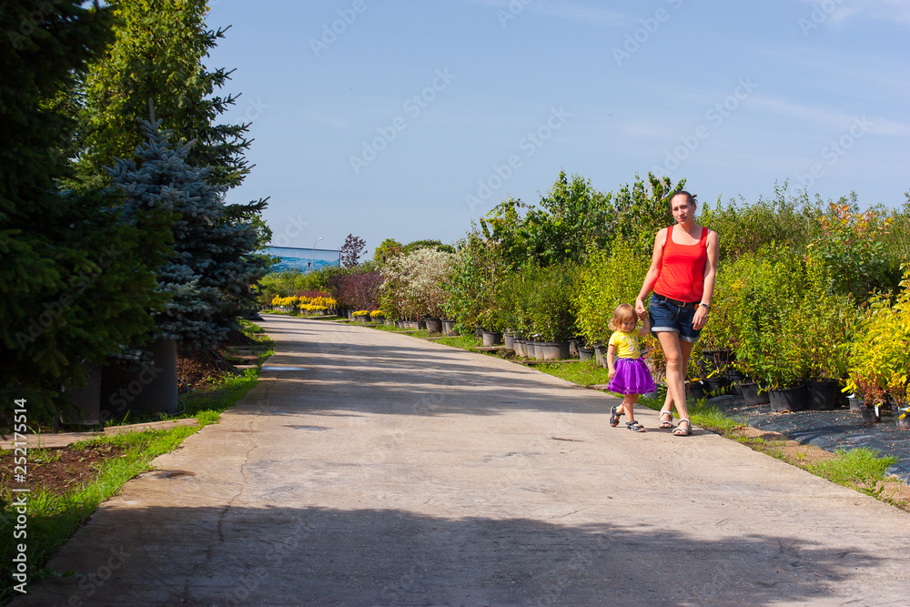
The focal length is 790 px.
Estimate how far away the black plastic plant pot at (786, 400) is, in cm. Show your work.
Edges: (769, 397), (804, 397)
True size ≈ 36.6 cm
Apparent size = 804 − 769 = 35 px
Depth = focal length × true size / apparent size = 790 × 36.6 / 35 = 826.1 cm
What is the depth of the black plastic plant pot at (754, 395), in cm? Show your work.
Edges: (742, 393), (768, 393)
True size ≈ 29.7 cm
Apparent size = 768 − 742 = 26 px
Depth = focal length × true size / apparent size = 790 × 29.7 / 26 = 902.4 cm
